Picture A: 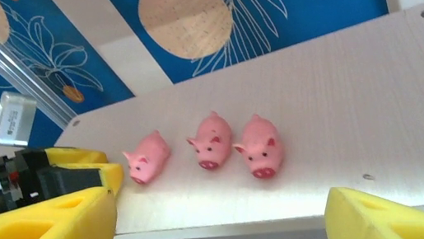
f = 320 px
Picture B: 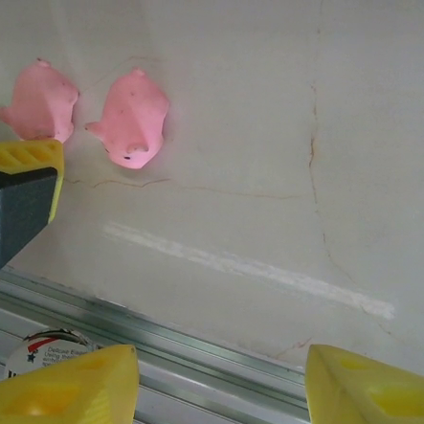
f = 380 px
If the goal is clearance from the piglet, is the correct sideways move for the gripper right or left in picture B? right
